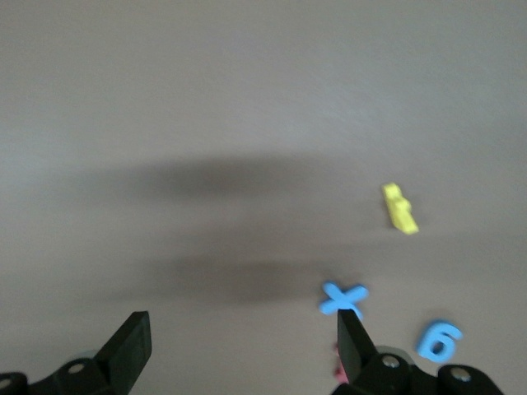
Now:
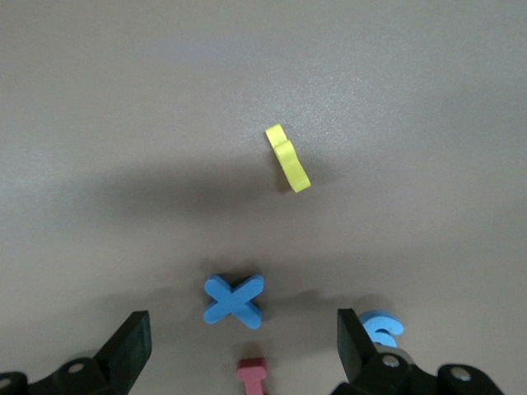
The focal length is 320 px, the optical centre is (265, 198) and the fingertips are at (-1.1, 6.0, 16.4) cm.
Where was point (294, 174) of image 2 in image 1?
[405, 221]
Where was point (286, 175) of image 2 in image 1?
[395, 219]
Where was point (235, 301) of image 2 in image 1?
[346, 301]
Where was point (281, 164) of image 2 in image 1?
[391, 210]
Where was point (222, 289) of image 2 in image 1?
[338, 291]
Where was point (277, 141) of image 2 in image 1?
[394, 197]
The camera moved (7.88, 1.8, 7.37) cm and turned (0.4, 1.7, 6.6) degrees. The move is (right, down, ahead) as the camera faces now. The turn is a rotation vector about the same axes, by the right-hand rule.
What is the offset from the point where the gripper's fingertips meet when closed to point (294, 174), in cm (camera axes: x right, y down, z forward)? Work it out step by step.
In image 1: (405, 221)
Lens distortion: small
With the camera's turn undone = (405, 221) rotated by (-0.4, -1.7, -6.6) degrees = (396, 207)
Shift in x = 396 - 294 = 102 px
Pixels from centre = 396 - 265 = 131 px
Depth = (focal length · move right - pixels from centre · move ahead) / shift = (320 · 7.88 - 131 · 7.37) / 102 = (2521.6 - 965.47) / 102 = 1556.13 / 102 = 15.3 cm
Right of the camera = (x - centre x) · depth / focal length = (294 - 265) · 15.3 / 320 = 1.4 cm
Down from the camera = (y - centre y) · depth / focal length = (174 - 198) · 15.3 / 320 = -1.1 cm
From the fingertips = (right, down, depth) - fingertips = (1.4, -1.1, 15.3) - (-1.1, 6.0, 16.4) = (2.5, -7.1, -1.1) cm
If I closed now, would that point be between the fingertips? no
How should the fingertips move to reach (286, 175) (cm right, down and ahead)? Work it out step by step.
In image 1: (395, 219)
Lens distortion: small
With the camera's turn undone = (395, 219) rotated by (-0.4, -1.7, -6.6) degrees = (386, 207)
Shift in x = 386 - 286 = 100 px
Pixels from centre = 386 - 265 = 121 px
Depth = (focal length · move right - pixels from centre · move ahead) / shift = (320 · 7.88 - 121 · 7.37) / 100 = (2521.6 - 891.77) / 100 = 1629.83 / 100 = 16.3 cm
Right of the camera = (x - centre x) · depth / focal length = (286 - 265) · 16.3 / 320 = 1.1 cm
Down from the camera = (y - centre y) · depth / focal length = (175 - 198) · 16.3 / 320 = -1.2 cm
From the fingertips = (right, down, depth) - fingertips = (1.1, -1.2, 16.3) - (-1.1, 6.0, 16.4) = (2.2, -7.2, -0.1) cm
If I closed now, would that point be between the fingertips? no
